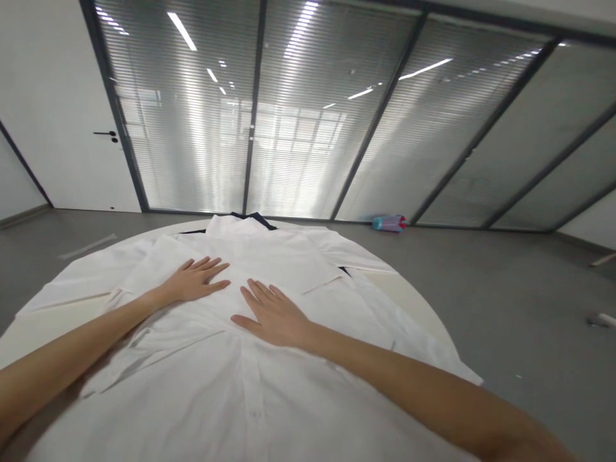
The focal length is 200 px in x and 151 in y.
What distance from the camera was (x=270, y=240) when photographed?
0.605m

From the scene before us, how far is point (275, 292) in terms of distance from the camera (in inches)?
16.29

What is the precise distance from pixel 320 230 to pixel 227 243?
32.2 cm

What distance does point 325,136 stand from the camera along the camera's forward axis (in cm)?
598.1

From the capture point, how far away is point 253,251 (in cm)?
54.2

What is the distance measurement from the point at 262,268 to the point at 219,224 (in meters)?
0.247

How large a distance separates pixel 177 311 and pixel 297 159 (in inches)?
256.72

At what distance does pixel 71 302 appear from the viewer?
0.926 ft

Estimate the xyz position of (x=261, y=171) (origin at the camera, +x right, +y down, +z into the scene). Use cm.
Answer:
(-103.0, -173.0, 437.4)

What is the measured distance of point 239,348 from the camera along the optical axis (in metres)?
0.300

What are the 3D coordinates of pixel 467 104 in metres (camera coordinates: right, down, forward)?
(1.489, -1.623, 2.360)

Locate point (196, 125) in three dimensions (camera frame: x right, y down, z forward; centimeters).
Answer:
(-172.7, -219.3, 288.1)

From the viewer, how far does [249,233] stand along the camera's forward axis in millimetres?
611

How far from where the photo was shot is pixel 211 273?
16.77 inches

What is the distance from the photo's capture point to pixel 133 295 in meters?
0.332
